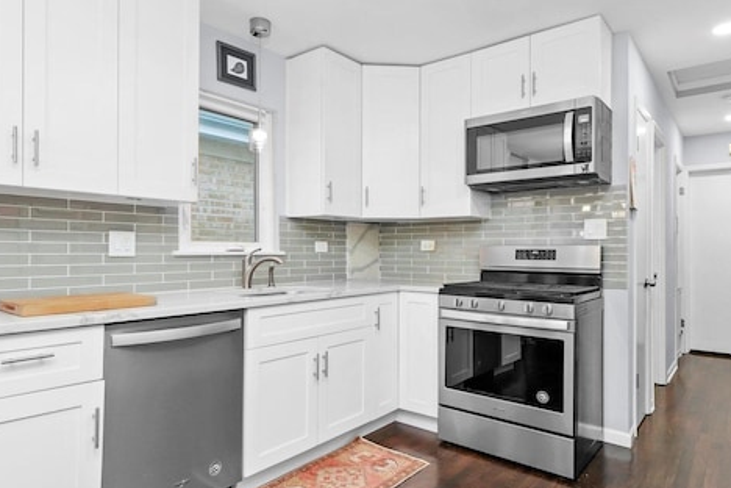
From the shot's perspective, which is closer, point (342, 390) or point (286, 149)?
point (342, 390)

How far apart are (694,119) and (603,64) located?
2814mm

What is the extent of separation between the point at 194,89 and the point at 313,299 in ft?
3.81

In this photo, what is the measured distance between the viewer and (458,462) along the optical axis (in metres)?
2.68

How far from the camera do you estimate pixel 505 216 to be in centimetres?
340

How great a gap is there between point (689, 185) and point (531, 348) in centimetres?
417

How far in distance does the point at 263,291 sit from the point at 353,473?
1050mm

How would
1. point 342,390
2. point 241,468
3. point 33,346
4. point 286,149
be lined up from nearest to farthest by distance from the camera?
1. point 33,346
2. point 241,468
3. point 342,390
4. point 286,149

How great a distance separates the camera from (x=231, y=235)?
3.00 meters

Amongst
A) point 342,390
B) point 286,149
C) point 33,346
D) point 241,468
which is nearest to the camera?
point 33,346

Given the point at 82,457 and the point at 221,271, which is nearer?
the point at 82,457

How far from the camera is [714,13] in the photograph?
278cm

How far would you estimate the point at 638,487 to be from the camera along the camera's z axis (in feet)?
7.92

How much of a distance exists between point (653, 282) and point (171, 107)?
10.9ft

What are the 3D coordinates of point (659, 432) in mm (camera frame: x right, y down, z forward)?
(1825, 1171, 3134)

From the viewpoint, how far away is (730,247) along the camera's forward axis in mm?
5393

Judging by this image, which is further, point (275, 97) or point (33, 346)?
point (275, 97)

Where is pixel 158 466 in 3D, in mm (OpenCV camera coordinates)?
(-788, 848, 1874)

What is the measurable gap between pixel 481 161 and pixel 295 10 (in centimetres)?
137

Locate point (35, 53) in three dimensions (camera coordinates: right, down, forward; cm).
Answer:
(-122, -70, 185)

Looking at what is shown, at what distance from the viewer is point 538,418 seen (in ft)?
8.46

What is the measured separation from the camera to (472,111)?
127 inches

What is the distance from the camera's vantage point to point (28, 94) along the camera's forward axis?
1.84 meters
